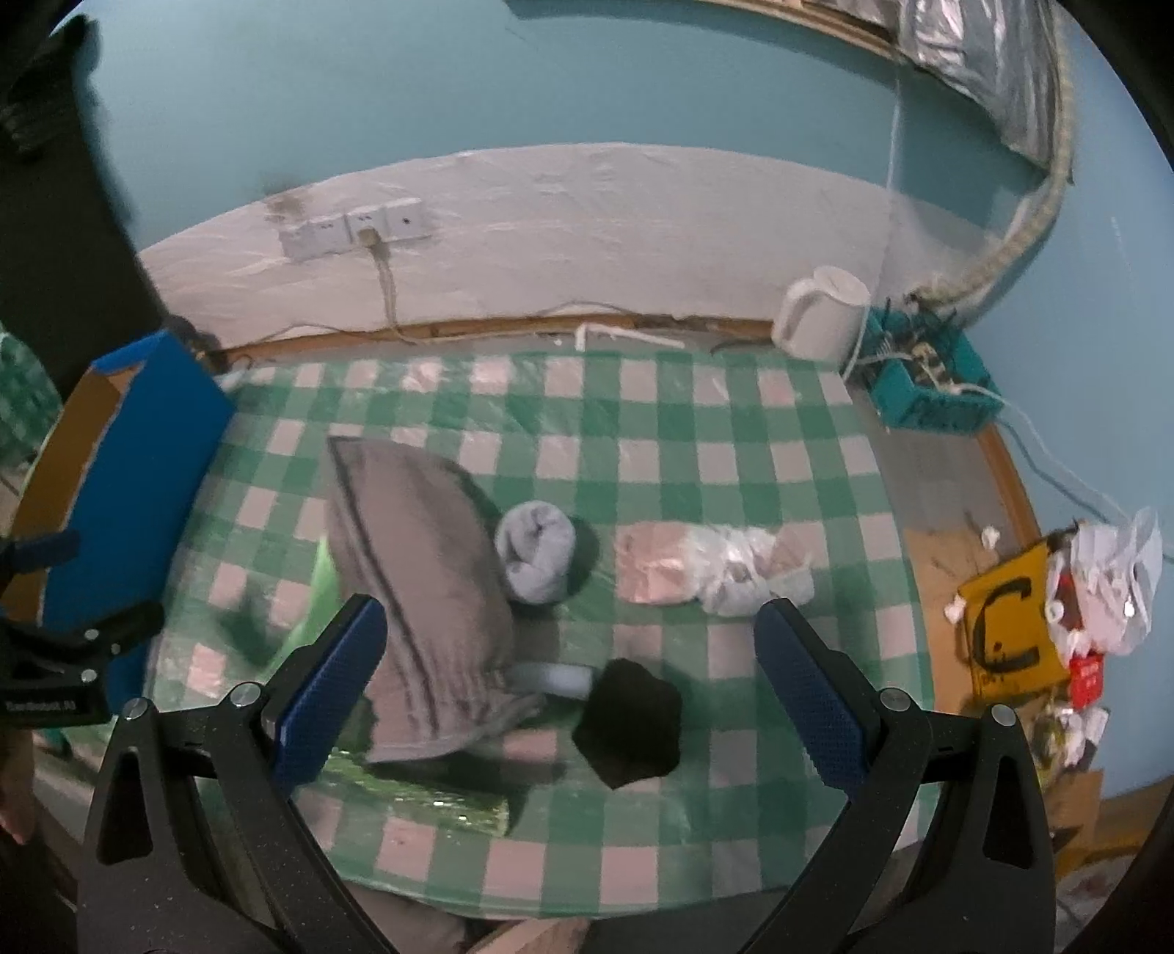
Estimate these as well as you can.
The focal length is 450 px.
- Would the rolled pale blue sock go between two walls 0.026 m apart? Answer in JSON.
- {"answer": false}
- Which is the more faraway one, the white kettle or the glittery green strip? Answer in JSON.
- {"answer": "white kettle"}
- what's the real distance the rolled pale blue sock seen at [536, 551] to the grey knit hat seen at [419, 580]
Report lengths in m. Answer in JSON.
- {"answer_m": 0.08}
